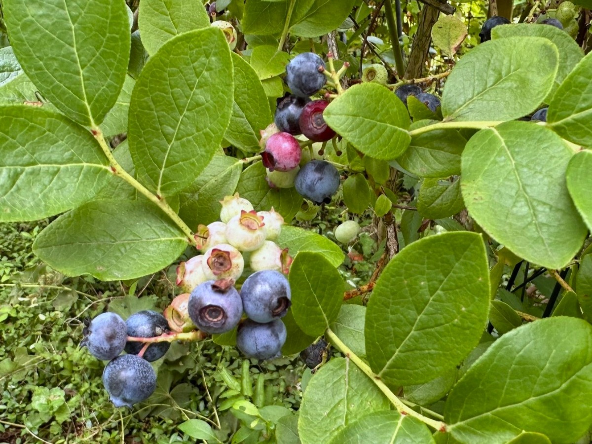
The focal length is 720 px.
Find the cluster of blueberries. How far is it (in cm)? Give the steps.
Location: (204, 302)
Edges: (103, 379), (283, 221)
Apparent span = √((283 - 103)² + (379 - 221)²) = 240 px
Real span ≈ 6.5 cm
Depth = focal length · real span / apparent span = 720 · 6.5 / 240 = 19.5 cm
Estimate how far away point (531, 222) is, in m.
0.177
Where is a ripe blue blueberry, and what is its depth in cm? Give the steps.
Location: (129, 380)
Edges: (104, 388), (154, 371)
Apparent span = √((154 - 104)² + (388 - 371)²) = 53 px
Real span ≈ 1.4 cm
Depth = focal length · real span / apparent span = 720 · 1.4 / 53 = 19.0 cm
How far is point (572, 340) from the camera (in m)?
0.182
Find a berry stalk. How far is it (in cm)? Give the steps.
Location: (381, 384)
Edges: (325, 333), (443, 431)
Apparent span = √((443 - 325)² + (431 - 333)²) = 153 px
Real span ≈ 4.3 cm
Depth = focal length · real span / apparent span = 720 · 4.3 / 153 = 20.2 cm
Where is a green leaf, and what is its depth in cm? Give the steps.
Location: (181, 109)
Edges: (156, 192), (206, 29)
Apparent span = √((206 - 156)² + (192 - 29)²) = 170 px
Real span ≈ 4.6 cm
Depth = focal length · real span / apparent span = 720 · 4.6 / 170 = 19.5 cm
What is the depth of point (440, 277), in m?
0.181
